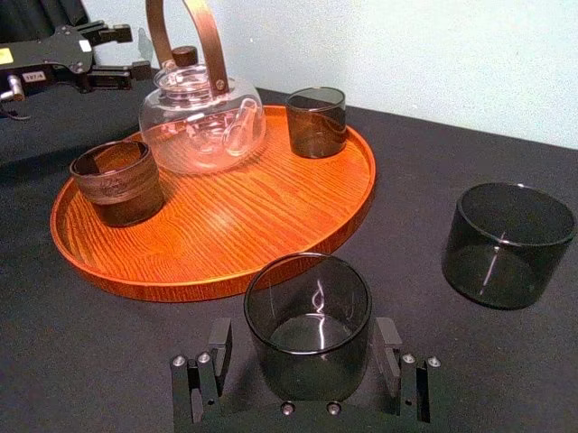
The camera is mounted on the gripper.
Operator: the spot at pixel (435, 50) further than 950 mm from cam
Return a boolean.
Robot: False
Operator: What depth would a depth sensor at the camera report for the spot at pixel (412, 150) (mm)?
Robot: 408 mm
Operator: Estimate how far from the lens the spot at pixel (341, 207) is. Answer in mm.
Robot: 329 mm
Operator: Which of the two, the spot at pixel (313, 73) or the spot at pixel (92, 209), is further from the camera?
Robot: The spot at pixel (313, 73)
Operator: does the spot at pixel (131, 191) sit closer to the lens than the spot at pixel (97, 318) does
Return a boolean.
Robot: False
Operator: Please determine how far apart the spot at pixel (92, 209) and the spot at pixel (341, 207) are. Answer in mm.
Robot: 253 mm
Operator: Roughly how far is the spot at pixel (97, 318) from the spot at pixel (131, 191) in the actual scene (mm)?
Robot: 112 mm
